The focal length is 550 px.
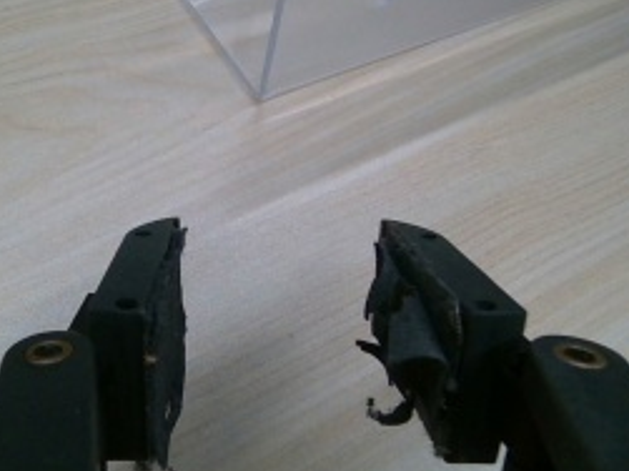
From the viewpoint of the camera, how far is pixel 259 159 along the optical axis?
16.4 cm

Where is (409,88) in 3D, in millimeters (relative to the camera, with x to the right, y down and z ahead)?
(31, -50, 192)

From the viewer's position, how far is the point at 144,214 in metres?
0.146

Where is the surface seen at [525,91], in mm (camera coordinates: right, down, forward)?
(72, -50, 203)

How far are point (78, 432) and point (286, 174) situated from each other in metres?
0.117

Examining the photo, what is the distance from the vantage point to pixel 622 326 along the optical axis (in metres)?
0.163

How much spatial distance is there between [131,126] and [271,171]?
0.147 feet

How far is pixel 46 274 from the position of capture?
0.131 meters

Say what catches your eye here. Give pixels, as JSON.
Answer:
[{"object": "clear rack", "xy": [402, 1]}]

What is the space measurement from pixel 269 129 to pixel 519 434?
119 mm

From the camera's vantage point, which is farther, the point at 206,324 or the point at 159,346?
the point at 206,324

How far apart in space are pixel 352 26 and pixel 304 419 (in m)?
0.112

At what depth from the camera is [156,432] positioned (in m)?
0.074

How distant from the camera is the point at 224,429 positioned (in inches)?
4.86

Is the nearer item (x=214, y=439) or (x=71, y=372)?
(x=71, y=372)

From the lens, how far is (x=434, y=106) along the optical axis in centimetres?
19.0

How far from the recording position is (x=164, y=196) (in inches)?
5.89

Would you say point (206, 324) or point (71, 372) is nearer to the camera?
point (71, 372)
